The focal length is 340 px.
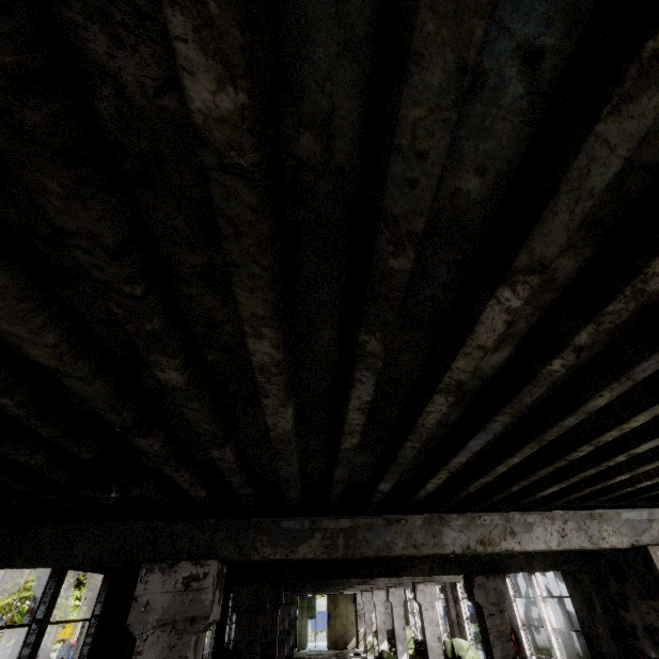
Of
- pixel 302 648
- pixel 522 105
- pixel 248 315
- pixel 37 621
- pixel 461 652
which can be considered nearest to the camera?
pixel 522 105

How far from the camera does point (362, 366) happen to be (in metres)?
1.80

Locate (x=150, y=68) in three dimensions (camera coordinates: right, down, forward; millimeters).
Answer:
(-477, -693, 912)

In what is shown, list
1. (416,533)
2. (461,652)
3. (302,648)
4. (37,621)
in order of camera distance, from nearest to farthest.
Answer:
(416,533) → (37,621) → (461,652) → (302,648)

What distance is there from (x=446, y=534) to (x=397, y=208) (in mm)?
4457

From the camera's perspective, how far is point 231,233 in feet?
3.70

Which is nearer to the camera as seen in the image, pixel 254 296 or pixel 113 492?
pixel 254 296

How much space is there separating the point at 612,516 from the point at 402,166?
5592mm

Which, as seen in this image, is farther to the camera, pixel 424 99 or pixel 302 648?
pixel 302 648

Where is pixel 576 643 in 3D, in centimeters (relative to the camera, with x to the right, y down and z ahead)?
(1630, 2075, 2248)

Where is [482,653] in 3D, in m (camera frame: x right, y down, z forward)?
(11.79, 25.00, 26.37)

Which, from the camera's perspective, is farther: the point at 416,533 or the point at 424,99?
the point at 416,533

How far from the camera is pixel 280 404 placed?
2.12 metres

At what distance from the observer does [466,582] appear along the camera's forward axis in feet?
29.7

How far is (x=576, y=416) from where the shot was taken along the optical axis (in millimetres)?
2382

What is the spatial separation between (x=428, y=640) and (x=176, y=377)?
16.1 m

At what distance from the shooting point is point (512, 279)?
1321mm

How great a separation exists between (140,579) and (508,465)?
4.09 meters

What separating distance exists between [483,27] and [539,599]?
1569 cm

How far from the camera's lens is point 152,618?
3585mm

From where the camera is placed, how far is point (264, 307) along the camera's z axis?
4.64ft

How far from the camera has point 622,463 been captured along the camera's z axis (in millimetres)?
3633

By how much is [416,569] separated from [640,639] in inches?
199
